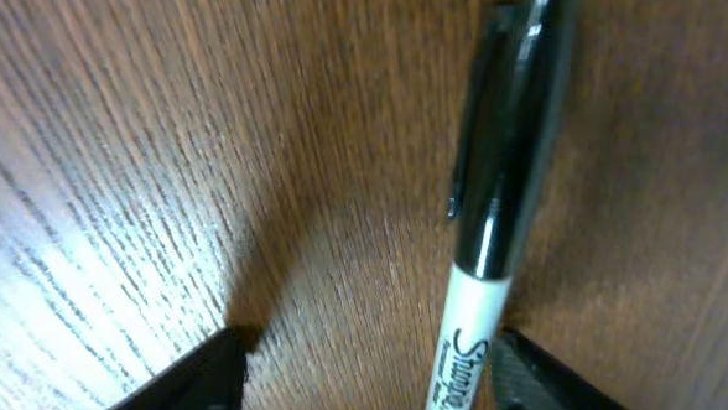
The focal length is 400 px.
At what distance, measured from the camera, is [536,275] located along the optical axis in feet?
0.315

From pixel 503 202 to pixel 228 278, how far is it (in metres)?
0.062

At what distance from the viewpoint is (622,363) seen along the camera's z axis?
4.54 inches

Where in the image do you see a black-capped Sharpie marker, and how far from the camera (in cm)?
(503, 166), 6.7 cm

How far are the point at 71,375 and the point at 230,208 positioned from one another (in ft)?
0.227

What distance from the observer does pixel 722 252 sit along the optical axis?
0.315ft

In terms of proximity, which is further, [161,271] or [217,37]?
[161,271]

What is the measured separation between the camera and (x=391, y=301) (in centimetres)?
9.9

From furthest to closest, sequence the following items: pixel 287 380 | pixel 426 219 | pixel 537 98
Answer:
pixel 287 380 → pixel 426 219 → pixel 537 98

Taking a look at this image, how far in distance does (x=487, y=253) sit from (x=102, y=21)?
3.01 inches

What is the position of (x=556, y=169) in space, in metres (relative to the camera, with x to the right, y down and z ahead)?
(0.040, -0.007, 0.082)

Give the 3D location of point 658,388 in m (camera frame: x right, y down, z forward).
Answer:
(0.092, 0.057, 0.122)

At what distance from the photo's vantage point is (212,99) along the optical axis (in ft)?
0.237

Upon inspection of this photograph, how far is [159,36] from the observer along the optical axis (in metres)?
0.067

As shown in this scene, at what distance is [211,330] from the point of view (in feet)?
0.328

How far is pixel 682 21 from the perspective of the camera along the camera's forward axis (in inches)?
2.71

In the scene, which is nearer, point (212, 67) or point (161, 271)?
point (212, 67)
